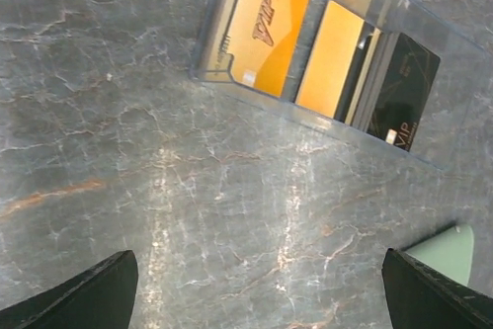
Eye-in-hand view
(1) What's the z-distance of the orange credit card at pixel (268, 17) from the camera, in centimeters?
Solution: 27.2cm.
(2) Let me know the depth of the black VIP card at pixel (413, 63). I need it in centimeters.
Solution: The depth is 33.3cm.
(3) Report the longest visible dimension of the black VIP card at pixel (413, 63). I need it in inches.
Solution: Roughly 3.1in.
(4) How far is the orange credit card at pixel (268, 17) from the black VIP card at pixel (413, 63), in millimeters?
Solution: ~130mm
